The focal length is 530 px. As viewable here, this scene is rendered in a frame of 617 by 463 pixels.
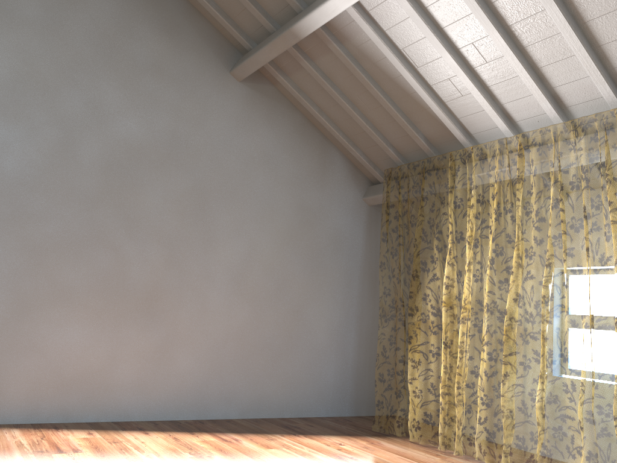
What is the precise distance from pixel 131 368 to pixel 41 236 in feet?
4.19

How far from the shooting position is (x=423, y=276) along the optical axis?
15100 mm

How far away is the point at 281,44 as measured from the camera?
451cm

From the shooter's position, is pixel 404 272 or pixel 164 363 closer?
pixel 164 363

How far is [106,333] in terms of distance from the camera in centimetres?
434

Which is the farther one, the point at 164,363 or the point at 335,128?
the point at 335,128

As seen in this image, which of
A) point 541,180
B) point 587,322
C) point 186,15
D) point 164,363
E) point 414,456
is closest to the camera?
point 414,456

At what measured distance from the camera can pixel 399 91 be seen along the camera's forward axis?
15.5 ft

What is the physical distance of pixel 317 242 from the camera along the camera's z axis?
5631 mm

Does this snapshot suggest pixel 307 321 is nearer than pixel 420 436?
Yes

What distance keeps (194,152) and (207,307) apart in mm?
1419

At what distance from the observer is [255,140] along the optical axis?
5.30 metres

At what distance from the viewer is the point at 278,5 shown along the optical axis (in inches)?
178

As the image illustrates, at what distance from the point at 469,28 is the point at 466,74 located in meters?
0.38

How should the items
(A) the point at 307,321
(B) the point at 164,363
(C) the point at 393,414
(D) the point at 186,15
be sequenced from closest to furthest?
1. (B) the point at 164,363
2. (D) the point at 186,15
3. (A) the point at 307,321
4. (C) the point at 393,414

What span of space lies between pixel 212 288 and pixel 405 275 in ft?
33.6

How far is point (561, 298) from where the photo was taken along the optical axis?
39.4 ft

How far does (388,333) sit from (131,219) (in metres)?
12.3

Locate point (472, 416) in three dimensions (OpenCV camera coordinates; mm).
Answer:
(3987, 4501, 13023)

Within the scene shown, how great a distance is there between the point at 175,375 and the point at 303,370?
52.8 inches

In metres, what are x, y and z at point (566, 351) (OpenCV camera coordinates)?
(4.99, 2.32, 10.33)

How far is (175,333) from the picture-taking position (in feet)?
15.3

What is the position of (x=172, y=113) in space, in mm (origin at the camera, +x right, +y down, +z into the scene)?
(-1233, -1064, 4827)
